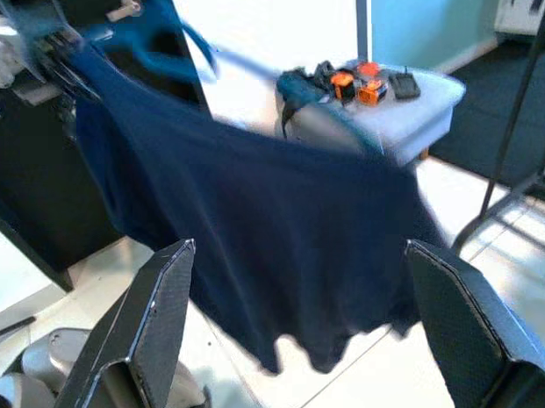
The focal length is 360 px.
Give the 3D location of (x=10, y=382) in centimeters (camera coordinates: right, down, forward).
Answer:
(-27.5, 18.8, 37.1)

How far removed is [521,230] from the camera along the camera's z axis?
3.505ft

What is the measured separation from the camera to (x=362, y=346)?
0.932 meters

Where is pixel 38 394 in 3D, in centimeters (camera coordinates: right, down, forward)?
(-25.4, 20.6, 38.2)

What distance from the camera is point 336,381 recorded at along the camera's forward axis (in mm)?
888

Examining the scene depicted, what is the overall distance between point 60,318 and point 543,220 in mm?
1555

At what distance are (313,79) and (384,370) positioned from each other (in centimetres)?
95.5

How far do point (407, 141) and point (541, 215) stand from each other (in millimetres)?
470

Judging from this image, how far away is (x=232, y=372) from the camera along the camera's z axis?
937 millimetres

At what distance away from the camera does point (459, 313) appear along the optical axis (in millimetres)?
81

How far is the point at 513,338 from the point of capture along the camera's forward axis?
6.8 centimetres

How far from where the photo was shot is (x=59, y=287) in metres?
1.181

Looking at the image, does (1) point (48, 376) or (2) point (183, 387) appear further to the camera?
(2) point (183, 387)

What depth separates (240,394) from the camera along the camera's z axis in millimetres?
897

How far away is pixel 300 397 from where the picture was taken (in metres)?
0.876

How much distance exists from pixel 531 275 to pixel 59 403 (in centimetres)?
117.6

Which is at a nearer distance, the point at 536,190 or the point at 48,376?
the point at 48,376

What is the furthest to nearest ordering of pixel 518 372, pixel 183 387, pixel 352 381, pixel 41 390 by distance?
pixel 352 381, pixel 183 387, pixel 41 390, pixel 518 372

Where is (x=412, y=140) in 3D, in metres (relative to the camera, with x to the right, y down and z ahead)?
(0.457, -0.209, 1.152)

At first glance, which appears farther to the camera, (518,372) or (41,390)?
(41,390)

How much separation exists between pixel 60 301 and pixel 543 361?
1395 millimetres

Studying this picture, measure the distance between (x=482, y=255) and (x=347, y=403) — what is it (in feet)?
1.897

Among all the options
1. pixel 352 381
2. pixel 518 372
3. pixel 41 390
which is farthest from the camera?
pixel 352 381
